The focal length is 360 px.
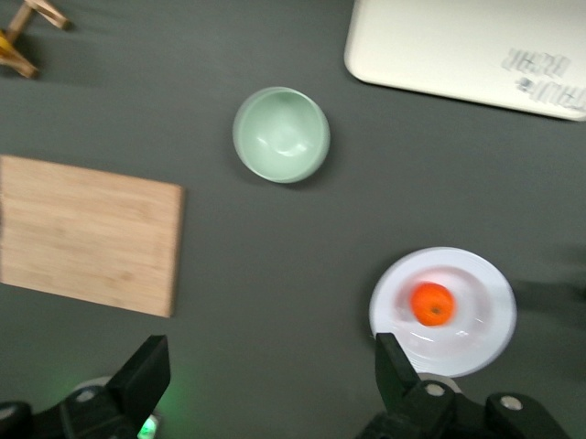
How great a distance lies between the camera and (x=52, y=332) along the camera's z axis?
0.68 meters

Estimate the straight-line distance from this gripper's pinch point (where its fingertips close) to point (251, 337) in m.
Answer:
0.50

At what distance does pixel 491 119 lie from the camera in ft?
1.77

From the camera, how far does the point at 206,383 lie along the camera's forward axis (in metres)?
0.66

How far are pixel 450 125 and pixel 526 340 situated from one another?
380 mm

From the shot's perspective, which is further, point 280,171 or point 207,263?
point 207,263

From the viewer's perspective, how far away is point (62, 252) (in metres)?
0.64

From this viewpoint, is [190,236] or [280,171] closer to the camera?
[280,171]

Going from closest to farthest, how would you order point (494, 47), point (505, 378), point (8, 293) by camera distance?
point (494, 47) → point (505, 378) → point (8, 293)

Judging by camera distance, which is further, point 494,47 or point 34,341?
point 34,341

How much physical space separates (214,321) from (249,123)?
0.35 meters

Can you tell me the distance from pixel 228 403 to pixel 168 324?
0.19 meters

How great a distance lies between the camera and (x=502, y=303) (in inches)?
21.85

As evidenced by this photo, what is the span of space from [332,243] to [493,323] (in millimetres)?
286

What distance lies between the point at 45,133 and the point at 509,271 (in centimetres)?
82.3

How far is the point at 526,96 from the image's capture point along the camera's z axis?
522 mm

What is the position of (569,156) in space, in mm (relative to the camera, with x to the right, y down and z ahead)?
(417, -101, 535)

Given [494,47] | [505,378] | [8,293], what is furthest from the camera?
[8,293]

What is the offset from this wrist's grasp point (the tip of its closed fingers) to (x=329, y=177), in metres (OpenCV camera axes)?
(0.065, -0.136, 0.415)

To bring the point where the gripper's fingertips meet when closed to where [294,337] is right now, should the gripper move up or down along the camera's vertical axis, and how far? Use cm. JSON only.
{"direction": "down", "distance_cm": 14.2}

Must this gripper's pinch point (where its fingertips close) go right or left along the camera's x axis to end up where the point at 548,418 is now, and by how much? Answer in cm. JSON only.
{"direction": "right", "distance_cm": 7.6}

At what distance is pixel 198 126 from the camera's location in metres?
0.59

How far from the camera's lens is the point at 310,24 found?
54.4 centimetres

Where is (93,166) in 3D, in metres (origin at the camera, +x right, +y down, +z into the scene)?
(-0.354, -0.099, 0.618)

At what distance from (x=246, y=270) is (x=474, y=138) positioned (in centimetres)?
42.7

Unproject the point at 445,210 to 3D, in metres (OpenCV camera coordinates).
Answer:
(0.240, -0.020, 0.568)

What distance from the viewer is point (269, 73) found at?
22.15 inches
